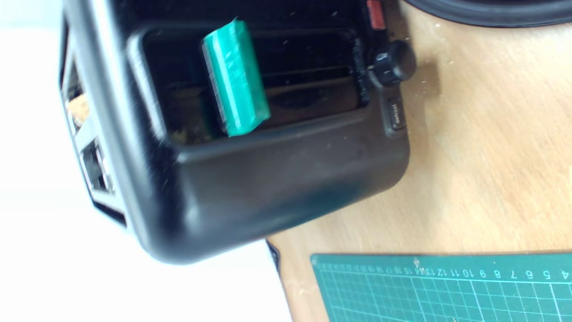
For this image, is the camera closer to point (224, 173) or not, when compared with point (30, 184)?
yep
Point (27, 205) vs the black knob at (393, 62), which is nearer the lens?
the black knob at (393, 62)
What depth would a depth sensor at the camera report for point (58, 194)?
60.0 cm
